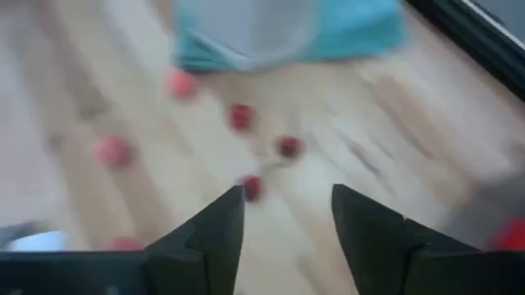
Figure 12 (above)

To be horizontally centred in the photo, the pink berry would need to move right.
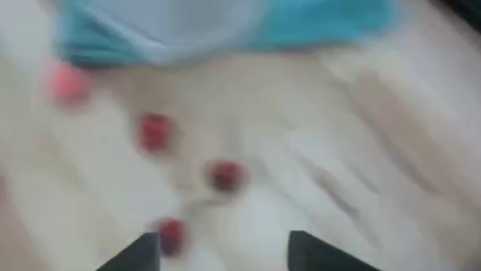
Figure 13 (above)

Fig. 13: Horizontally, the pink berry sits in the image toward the left.
